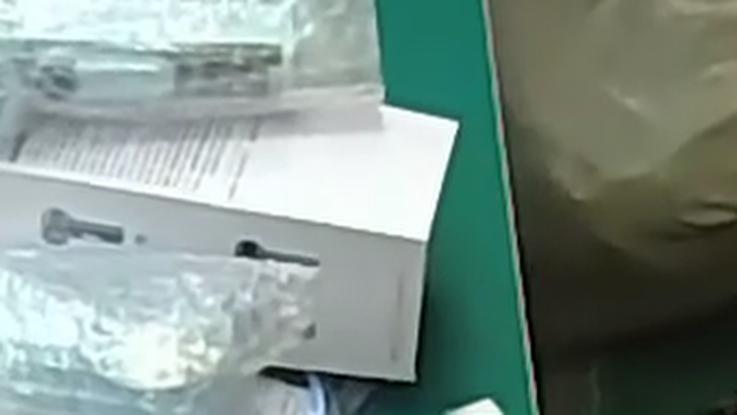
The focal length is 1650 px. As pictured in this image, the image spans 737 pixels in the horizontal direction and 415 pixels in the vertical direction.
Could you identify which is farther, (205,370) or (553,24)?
(553,24)

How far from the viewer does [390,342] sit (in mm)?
591

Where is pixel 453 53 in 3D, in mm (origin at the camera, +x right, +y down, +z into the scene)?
(42, -76, 812)

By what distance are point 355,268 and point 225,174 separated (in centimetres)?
5.9

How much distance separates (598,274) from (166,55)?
2.778ft

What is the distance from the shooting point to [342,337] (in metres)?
0.59

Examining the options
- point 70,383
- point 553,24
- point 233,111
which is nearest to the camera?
point 70,383

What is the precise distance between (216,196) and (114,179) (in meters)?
0.04

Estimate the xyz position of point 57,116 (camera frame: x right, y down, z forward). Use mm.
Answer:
(-110, -32, 581)

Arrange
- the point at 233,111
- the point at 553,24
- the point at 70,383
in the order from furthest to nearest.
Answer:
the point at 553,24, the point at 233,111, the point at 70,383

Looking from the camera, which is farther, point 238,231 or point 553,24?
point 553,24

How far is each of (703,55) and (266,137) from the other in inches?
33.04

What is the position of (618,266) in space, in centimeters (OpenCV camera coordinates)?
(20.7, 4.9, 137.7)

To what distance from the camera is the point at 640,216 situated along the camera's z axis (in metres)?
1.34

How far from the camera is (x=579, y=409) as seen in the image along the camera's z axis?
4.943 feet

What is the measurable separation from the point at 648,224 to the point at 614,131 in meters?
0.08

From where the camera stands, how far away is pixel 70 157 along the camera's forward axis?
0.60 meters

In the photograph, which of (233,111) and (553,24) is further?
(553,24)

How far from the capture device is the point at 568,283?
137.5 cm

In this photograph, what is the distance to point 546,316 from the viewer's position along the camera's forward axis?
1381 millimetres

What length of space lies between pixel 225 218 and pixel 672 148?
80.8cm

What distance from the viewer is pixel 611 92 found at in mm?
1349

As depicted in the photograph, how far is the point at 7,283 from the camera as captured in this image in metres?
0.55
